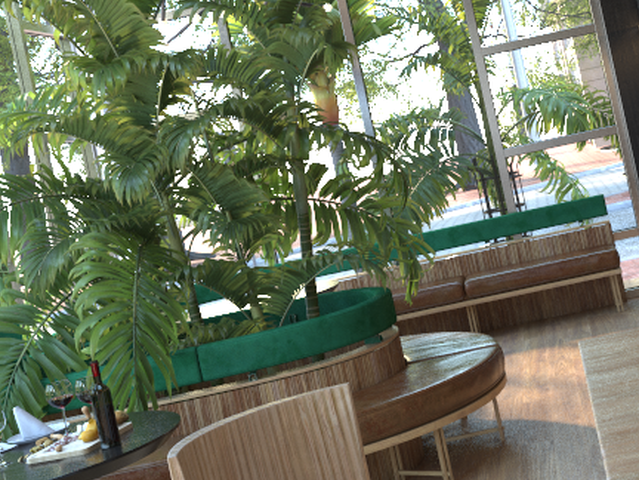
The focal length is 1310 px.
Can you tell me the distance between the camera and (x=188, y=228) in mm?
10678

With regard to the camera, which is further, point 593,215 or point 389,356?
point 593,215

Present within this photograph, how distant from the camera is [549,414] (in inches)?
274

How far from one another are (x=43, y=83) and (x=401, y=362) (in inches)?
171

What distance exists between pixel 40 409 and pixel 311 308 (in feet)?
4.88

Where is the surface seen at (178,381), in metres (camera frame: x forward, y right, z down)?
(6.23, -0.63, 0.64)

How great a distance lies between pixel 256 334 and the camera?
6.19m

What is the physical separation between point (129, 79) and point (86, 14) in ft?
1.43

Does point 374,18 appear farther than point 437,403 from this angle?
Yes

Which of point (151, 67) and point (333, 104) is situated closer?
point (151, 67)

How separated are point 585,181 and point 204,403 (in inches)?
190

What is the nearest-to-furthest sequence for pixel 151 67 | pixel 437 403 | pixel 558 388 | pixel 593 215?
1. pixel 437 403
2. pixel 151 67
3. pixel 558 388
4. pixel 593 215

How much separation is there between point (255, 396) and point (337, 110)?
4.56 m

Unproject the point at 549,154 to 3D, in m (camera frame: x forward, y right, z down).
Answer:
(10.17, 1.80, -0.66)

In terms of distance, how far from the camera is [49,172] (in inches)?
273

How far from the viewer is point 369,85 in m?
10.3

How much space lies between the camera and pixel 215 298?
10.3 m

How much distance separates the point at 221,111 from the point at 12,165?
10.4ft

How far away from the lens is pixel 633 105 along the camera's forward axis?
9.80 metres

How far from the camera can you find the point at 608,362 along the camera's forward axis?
257 centimetres

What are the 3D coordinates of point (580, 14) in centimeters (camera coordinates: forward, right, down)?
(1003, 203, -176)

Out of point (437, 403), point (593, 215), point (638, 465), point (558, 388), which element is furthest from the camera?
point (593, 215)

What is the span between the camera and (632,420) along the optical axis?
2.08 metres
